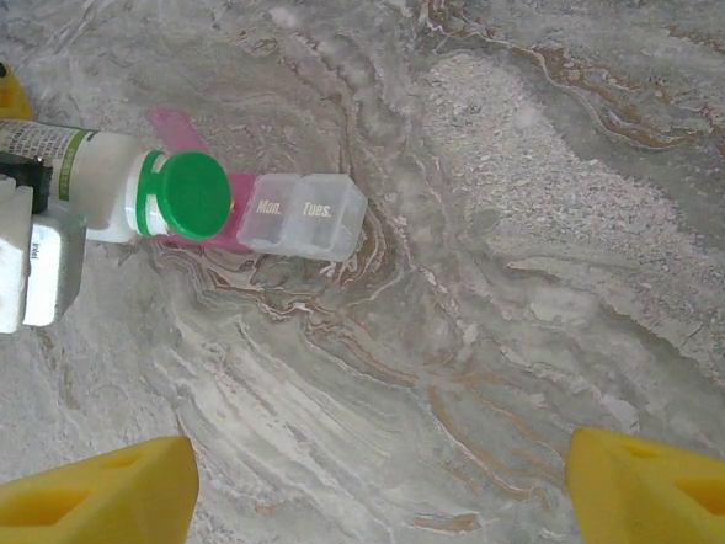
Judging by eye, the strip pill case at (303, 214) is 23 centimeters from the camera.
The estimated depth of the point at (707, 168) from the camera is 18 centimeters.
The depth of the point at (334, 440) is 21 centimeters.
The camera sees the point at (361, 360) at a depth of 21 centimeters.
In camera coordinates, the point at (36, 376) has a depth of 31 centimeters.
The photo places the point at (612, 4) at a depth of 22 centimeters.
